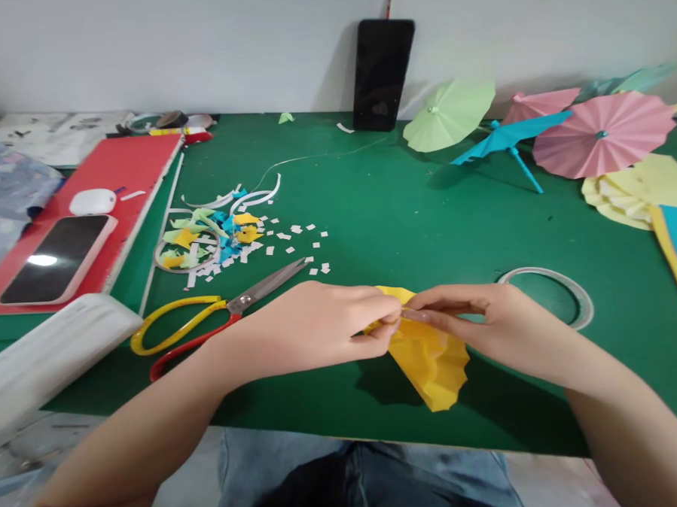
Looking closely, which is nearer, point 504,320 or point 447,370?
point 504,320

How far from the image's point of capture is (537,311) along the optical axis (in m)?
0.144

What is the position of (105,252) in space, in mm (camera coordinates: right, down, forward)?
(-282, -1, 293)

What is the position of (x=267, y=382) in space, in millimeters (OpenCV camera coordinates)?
(-65, 157, 223)

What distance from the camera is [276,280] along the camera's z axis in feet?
0.889

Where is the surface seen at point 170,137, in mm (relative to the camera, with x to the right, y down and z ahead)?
(-294, -270, 414)

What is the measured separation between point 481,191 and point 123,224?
0.490m

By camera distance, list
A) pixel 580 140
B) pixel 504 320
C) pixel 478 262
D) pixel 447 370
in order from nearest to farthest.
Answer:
pixel 504 320
pixel 447 370
pixel 478 262
pixel 580 140

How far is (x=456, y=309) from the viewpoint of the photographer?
7.60 inches

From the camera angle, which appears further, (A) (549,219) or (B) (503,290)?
(A) (549,219)

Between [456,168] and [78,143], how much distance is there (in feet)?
2.184

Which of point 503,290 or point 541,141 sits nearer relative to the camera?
point 503,290

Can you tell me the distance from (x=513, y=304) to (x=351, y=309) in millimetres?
100

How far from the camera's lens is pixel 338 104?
0.438 meters

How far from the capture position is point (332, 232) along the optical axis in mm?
311

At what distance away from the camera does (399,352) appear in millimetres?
198

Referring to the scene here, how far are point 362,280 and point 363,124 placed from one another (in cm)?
37.1

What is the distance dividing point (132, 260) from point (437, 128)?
1.559ft

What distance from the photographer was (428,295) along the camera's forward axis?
0.181 metres

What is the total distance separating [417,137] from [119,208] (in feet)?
1.517

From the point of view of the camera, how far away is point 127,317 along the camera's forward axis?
239mm

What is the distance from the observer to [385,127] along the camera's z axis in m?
0.409

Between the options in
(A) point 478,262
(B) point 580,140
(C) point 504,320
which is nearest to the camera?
(C) point 504,320
